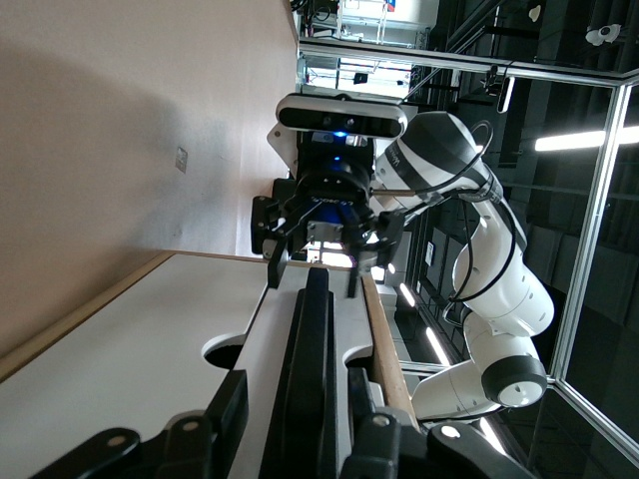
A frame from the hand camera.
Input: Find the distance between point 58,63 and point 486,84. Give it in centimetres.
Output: Approx. 144.7cm
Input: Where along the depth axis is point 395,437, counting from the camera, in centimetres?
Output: Approx. 10.8cm
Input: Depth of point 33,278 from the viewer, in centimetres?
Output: Approx. 21.0cm
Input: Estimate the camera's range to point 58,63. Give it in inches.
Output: Approx. 8.3in
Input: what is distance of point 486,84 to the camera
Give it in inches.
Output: Approx. 53.9in
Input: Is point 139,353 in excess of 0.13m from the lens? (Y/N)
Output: Y
